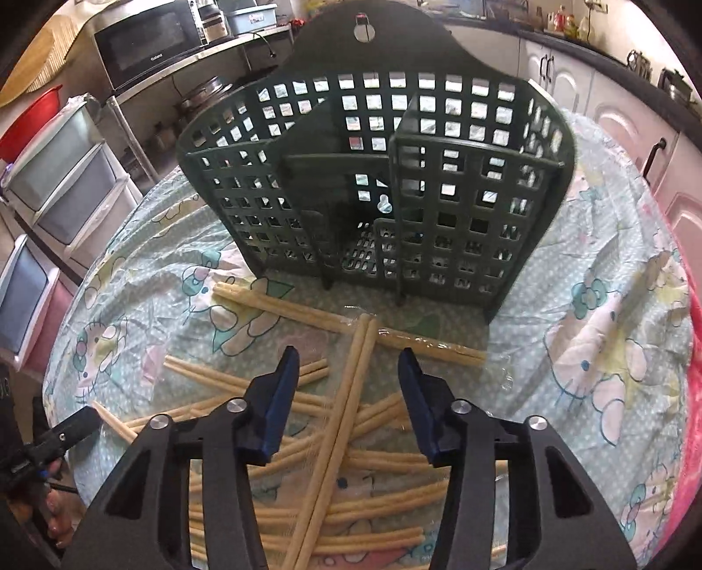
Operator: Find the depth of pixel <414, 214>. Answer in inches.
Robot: approximately 4.4 inches
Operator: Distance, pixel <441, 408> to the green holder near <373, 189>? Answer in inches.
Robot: approximately 5.9 inches
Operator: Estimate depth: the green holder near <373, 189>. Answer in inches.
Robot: approximately 7.1 inches
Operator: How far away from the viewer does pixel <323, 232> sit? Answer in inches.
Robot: approximately 5.5 inches
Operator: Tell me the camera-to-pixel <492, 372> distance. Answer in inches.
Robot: approximately 5.1 inches
